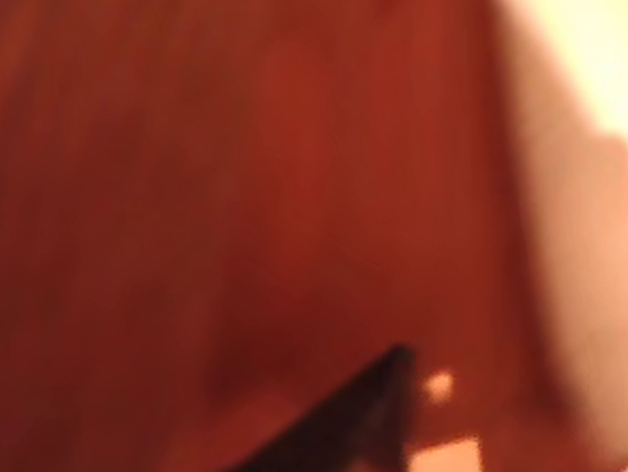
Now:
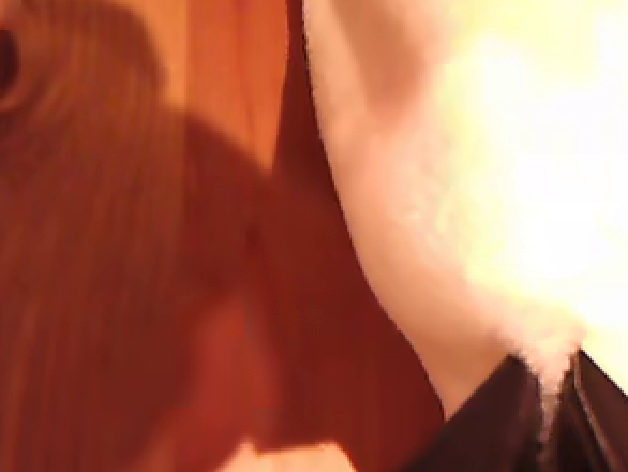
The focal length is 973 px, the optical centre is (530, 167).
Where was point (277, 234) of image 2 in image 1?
[425, 2]
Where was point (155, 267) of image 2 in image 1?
[226, 12]
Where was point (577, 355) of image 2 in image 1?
moved
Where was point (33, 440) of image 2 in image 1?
out of view
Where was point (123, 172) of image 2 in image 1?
out of view
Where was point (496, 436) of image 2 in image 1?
on the gripper
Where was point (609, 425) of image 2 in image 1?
on the gripper
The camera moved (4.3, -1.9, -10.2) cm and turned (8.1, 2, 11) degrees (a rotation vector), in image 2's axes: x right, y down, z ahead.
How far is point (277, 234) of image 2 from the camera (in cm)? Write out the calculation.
Same point in image 1: (425, 2)
Lens distortion: small
Corrected for the turn = (425, 2) rotated by (-8.1, -2, -11) degrees = (376, 166)
Parallax in x = 376 − 277 = 99 px
Pixels from centre = 376 − 530 = -154 px
Depth = (focal length × move right − pixels from centre × move ahead) / parallax = (973 × 4.3 − (-154) × (-10.2)) / 99 = (4183.9 − 1570.8) / 99 = 2613.1 / 99 = 26.4 cm
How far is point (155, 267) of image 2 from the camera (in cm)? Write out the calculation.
Same point in image 1: (226, 12)
Lens distortion: small
Corrected for the turn = (226, 12) rotated by (-8.1, -2, -11) degrees = (180, 213)
Parallax in y = 213 − 267 = -54 px
Pixels from centre = 213 − 167 = 46 px
Depth = (focal length × move down − pixels from centre × move ahead) / parallax = (973 × (-1.9) − 46 × (-10.2)) / (-54) = (-1848.7 − (-469.2)) / (-54) = -1379.5 / (-54) = 25.5 cm
